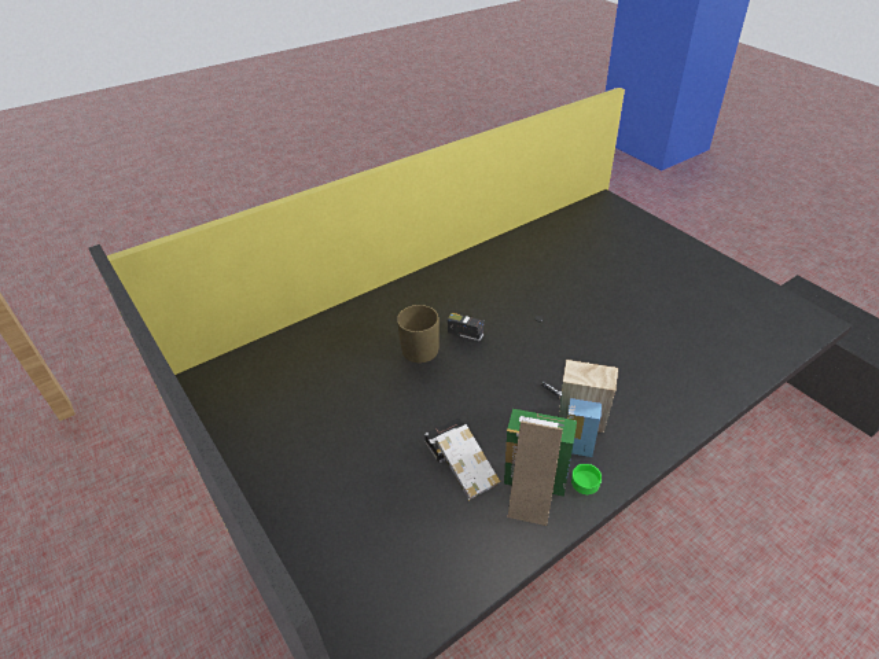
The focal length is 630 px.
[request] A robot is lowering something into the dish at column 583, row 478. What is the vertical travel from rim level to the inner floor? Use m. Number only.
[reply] 0.020
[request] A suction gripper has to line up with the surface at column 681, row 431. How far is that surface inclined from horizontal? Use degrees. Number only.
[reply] 0
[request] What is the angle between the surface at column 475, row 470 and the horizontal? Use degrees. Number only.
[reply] 17
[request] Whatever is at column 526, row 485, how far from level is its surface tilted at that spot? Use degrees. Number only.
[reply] 68
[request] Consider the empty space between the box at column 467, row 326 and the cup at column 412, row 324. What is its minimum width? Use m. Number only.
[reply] 0.040
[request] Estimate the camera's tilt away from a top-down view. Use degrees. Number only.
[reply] 48
